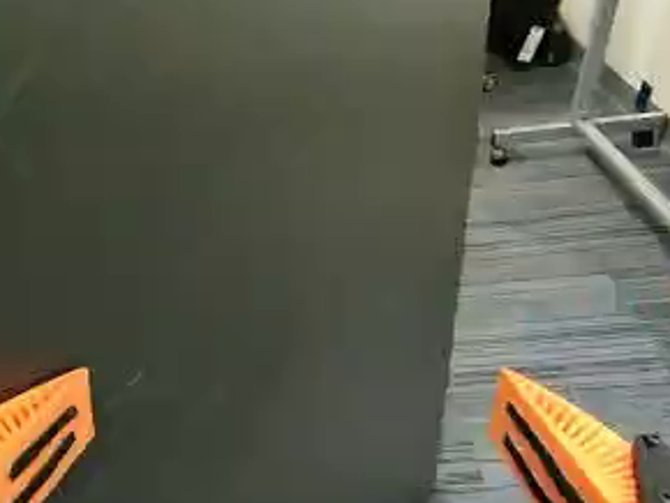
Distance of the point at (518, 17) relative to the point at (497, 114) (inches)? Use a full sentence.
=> The 3D distance between the point at (497, 114) and the point at (518, 17) comes to 23.8 in.
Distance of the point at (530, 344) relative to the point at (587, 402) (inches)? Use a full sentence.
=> The 3D distance between the point at (587, 402) and the point at (530, 344) comes to 7.0 in.
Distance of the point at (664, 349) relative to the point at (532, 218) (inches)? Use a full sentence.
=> The 3D distance between the point at (532, 218) and the point at (664, 349) comes to 20.9 in.
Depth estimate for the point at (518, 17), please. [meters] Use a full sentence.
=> Measured from the camera, the point at (518, 17) is 2.539 m away.
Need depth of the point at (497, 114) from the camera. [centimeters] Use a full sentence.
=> In this image, the depth of the point at (497, 114) is roughly 223.8 cm.
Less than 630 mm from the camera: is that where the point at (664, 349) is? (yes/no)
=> no
